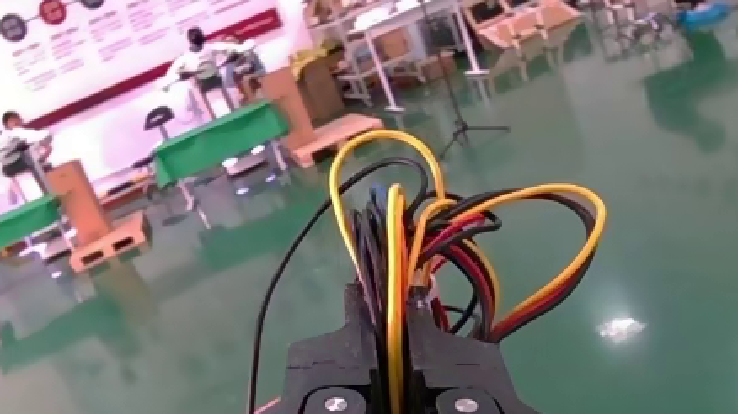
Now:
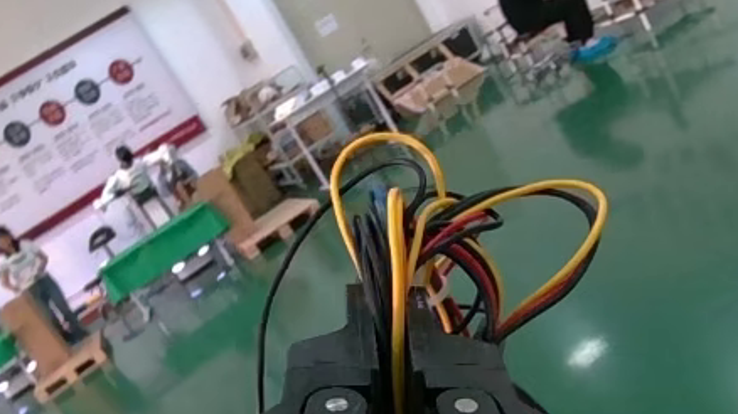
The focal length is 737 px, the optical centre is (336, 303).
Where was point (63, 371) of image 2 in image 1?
[101, 243]
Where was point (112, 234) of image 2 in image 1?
[169, 116]
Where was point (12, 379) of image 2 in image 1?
[51, 242]
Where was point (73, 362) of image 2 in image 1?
[112, 237]
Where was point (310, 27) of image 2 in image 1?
out of view
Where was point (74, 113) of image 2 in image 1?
out of view
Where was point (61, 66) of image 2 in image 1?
out of view
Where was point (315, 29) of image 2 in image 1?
out of view
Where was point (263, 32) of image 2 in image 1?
out of view
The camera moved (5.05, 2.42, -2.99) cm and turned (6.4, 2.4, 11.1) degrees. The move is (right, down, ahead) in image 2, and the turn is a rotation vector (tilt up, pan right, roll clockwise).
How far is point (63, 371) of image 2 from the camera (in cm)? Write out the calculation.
In image 1: (101, 243)
Lens distortion: small
Corrected for the turn = (101, 243) rotated by (-6.4, -2.4, -11.1) degrees = (67, 375)
Shift in x = 67 − 63 = 4 px, too small to triangulate
Depth by eye ≈ 587.1 cm
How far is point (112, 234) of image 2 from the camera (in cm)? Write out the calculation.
In image 1: (169, 116)
Lens distortion: small
Corrected for the turn = (169, 116) rotated by (-6.4, -2.4, -11.1) degrees = (115, 237)
Shift in x = 115 − 112 = 3 px, too small to triangulate
Depth by eye ≈ 782.9 cm
